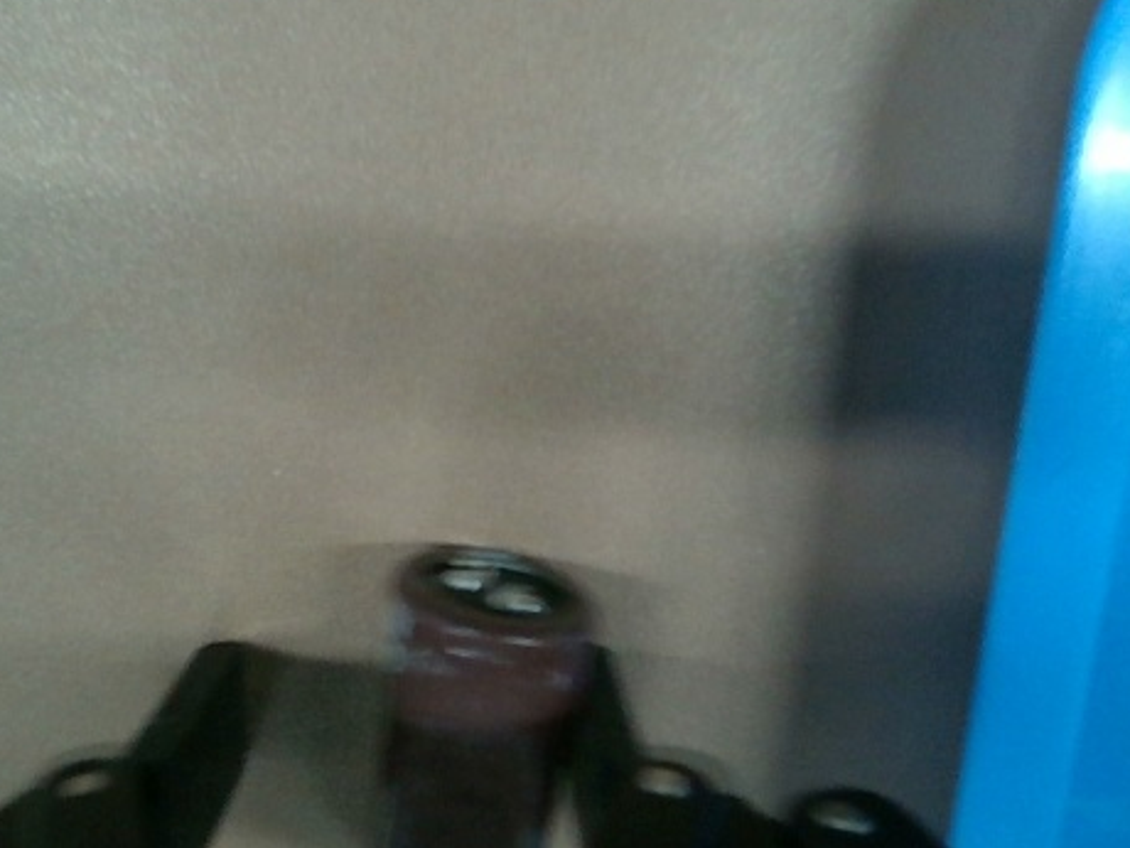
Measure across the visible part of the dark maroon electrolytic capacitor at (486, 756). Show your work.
Physical size: about 2.4 cm
Endpoints: (389, 742), (556, 767)
Size in the image = sqrt((556 - 389)^2 + (767 - 742)^2) = 169 px
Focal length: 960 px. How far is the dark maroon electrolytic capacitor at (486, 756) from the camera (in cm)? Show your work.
Depth = focal length * physical size / size in the image = 960 * 2.4 / 169 = 13.6 cm
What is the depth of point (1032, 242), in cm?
14.3
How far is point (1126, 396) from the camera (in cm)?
11.4
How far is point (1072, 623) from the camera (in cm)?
11.9
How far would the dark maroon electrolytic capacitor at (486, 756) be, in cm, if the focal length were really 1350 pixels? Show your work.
Depth = focal length * physical size / size in the image = 1350 * 2.4 / 169 = 19.2 cm
